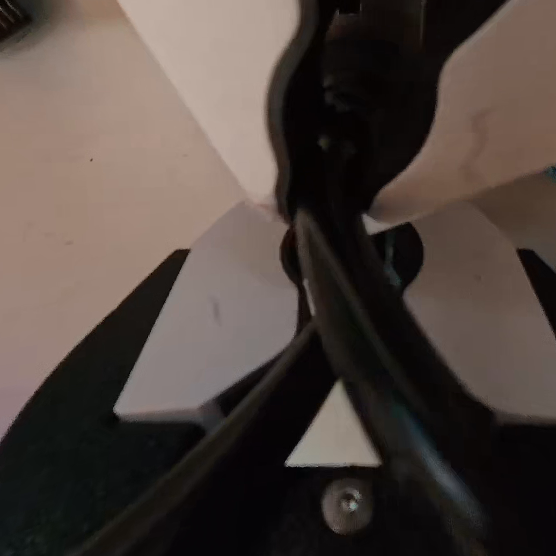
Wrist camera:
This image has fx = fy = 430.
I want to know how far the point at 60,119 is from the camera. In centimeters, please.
~17.1 cm
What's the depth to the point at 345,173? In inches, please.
~2.8 in
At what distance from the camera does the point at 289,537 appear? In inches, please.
~2.1 in
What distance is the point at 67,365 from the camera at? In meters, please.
~0.079 m
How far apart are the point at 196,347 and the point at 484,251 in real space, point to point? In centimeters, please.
~6.0 cm
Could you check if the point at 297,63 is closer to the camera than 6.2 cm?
yes
